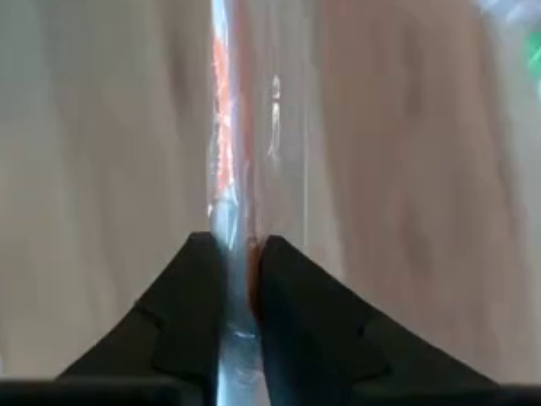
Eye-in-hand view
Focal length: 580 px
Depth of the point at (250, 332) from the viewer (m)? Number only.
0.094
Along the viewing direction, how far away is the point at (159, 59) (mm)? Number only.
176
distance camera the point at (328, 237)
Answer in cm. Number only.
16.5
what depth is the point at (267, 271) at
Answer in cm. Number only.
9.1
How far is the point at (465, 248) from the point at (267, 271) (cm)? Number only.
8.1
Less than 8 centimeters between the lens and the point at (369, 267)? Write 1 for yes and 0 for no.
0
